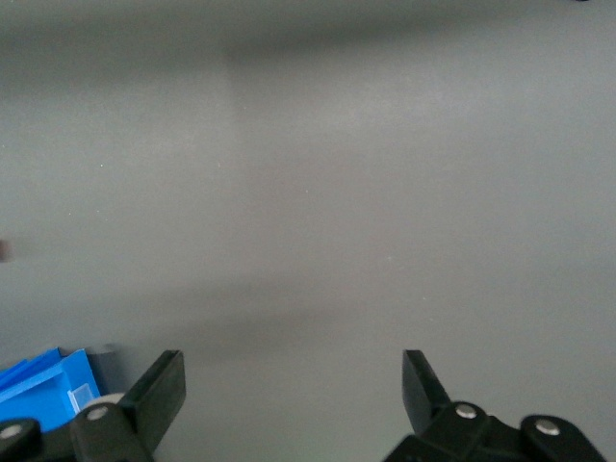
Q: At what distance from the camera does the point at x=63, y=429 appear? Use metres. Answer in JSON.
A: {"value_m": 0.107}
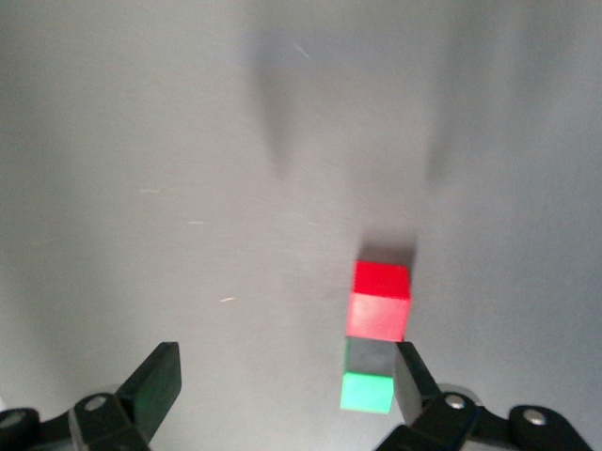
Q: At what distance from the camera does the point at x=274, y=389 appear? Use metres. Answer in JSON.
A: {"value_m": 0.305}
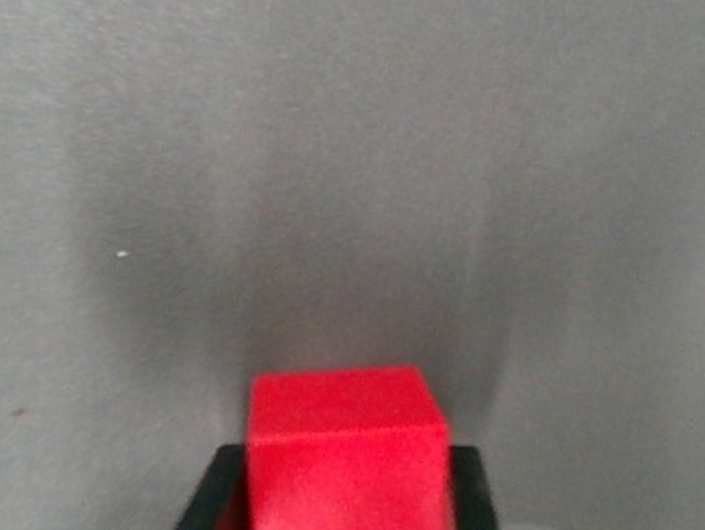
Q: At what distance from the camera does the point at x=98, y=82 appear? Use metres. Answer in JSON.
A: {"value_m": 0.154}
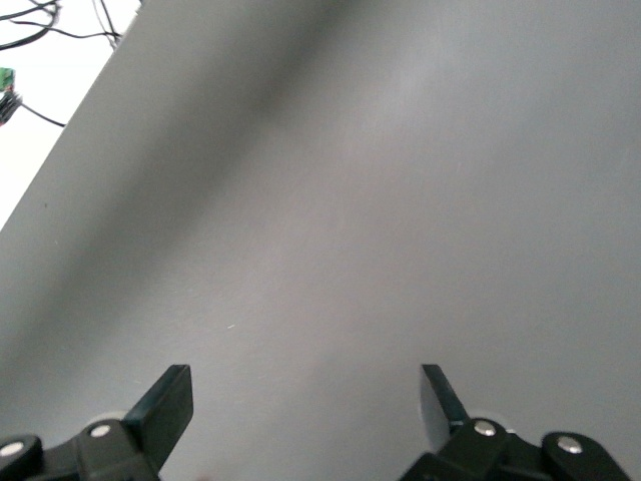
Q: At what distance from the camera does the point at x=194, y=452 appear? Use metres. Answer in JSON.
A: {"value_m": 0.478}
